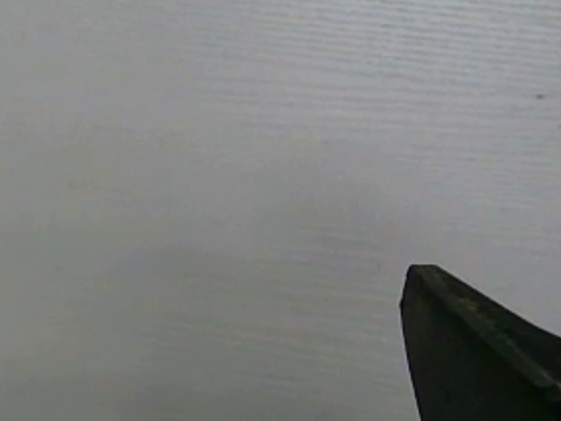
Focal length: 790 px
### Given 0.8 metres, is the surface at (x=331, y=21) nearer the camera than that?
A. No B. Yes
B.

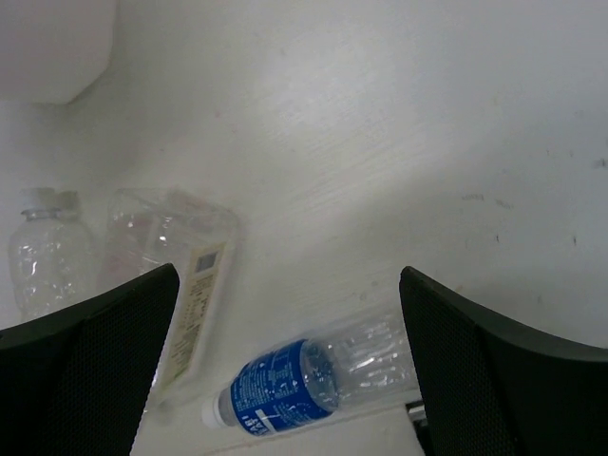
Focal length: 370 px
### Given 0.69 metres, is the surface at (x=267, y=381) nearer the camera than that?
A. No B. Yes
B.

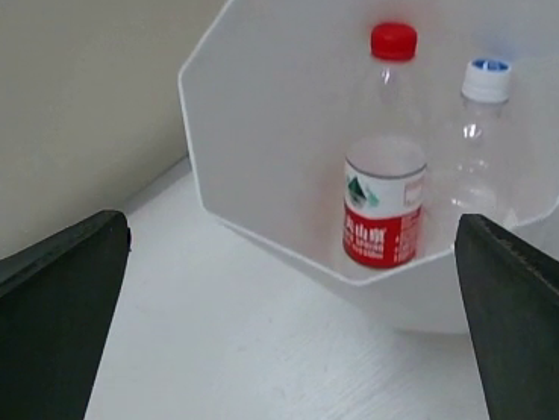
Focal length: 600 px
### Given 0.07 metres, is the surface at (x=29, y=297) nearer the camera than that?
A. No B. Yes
A.

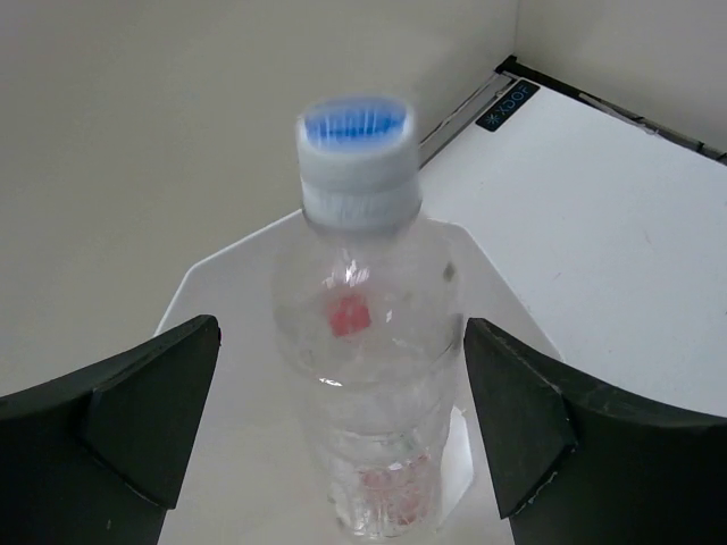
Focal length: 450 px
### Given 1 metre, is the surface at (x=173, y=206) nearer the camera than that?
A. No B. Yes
B.

